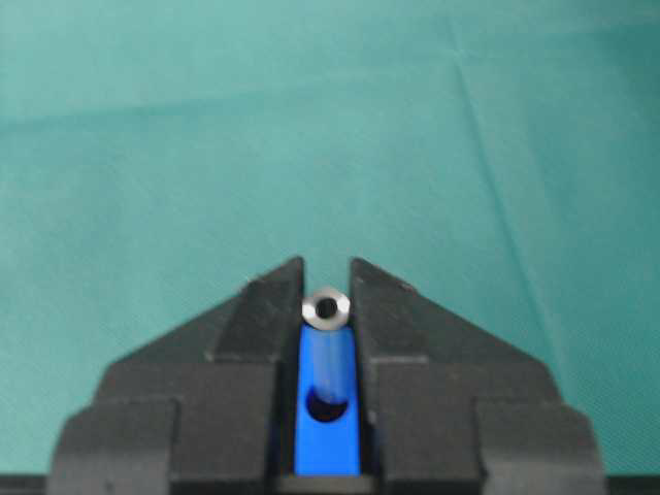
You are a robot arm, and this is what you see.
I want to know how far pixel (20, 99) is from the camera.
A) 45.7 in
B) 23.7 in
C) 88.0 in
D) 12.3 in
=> D
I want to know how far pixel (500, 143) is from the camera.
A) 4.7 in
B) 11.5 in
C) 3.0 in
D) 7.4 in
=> B
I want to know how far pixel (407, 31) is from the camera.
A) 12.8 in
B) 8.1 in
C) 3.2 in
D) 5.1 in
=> A
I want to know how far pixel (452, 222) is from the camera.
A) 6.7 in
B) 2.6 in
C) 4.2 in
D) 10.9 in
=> D
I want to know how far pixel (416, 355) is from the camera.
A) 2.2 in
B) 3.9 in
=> B
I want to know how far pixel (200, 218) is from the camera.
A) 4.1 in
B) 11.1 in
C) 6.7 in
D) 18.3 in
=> B
